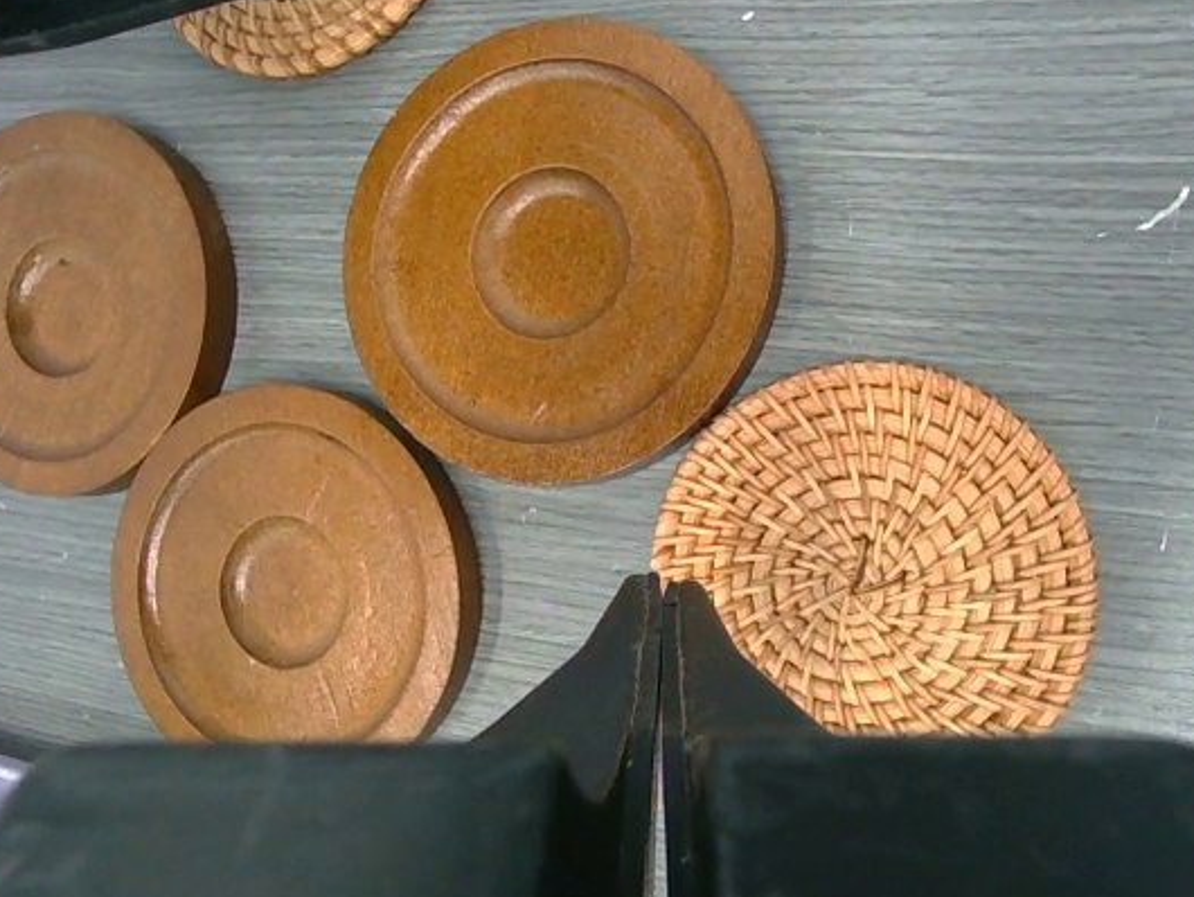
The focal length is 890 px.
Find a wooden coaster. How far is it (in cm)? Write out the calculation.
Pixel: (564, 221)
Edge pixels: (361, 352), (760, 153)
Size in pixels = sqrt((760 - 361)^2 + (352 - 153)^2) = 446 px
Real size ≈ 10.7 cm
Depth = focal length * real size / size in pixels = 890 * 10.7 / 446 = 21.4 cm
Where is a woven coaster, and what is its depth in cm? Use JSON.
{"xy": [305, 30], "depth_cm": 23.0}
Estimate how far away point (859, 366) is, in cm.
19.4
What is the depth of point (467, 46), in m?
0.225
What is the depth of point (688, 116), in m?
0.198
